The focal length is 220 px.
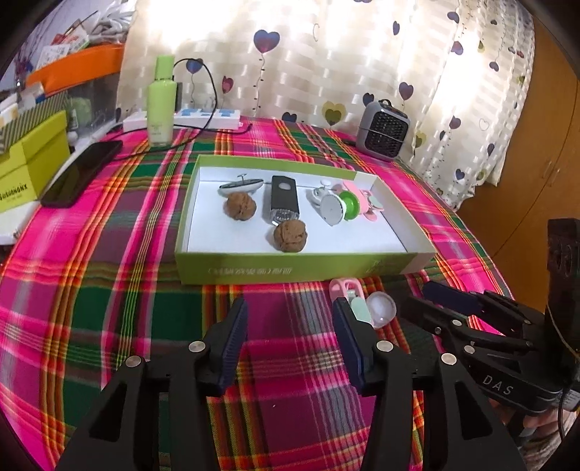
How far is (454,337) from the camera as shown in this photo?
0.098m

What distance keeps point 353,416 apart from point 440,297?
0.400 ft

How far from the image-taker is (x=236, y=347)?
88 mm

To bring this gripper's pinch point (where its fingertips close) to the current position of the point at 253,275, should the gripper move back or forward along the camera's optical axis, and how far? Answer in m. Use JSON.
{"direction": "forward", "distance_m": 0.026}

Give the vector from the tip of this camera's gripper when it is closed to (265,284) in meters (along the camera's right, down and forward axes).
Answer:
(-0.018, -0.005, 0.040)

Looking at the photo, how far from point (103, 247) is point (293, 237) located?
174 millimetres

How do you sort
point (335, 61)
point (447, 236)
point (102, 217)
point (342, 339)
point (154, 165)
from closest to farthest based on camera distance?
point (342, 339) < point (102, 217) < point (154, 165) < point (447, 236) < point (335, 61)

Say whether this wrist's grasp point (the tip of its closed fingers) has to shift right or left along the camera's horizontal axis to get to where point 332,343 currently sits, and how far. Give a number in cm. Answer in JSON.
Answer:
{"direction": "right", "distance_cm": 3.2}

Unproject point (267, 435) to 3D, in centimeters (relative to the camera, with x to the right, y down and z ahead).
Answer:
(-1.3, 11.1, 9.5)

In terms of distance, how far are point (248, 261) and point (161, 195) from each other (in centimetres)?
14.9

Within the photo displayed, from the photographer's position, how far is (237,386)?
0.114 meters

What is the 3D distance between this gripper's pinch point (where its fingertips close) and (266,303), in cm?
3.5

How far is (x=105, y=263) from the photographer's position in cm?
14.2

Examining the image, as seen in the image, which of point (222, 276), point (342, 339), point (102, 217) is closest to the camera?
point (342, 339)

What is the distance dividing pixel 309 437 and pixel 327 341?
7.2 centimetres

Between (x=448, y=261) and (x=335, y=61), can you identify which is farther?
(x=335, y=61)

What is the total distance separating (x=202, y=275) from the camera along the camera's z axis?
0.145 m

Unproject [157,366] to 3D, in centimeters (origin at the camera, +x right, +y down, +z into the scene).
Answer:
(-5.0, 4.5, 6.4)

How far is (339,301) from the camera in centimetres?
11.0

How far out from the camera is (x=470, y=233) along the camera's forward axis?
13.86 inches

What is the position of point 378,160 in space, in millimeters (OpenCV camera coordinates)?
(210, -203, 472)

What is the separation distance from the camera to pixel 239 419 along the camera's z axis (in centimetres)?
9.9

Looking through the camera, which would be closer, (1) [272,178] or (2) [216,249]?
(2) [216,249]

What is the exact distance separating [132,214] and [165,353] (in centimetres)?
14.8

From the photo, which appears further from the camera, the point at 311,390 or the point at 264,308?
the point at 264,308

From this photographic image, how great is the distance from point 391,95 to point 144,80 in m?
0.717

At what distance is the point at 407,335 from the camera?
0.165 m
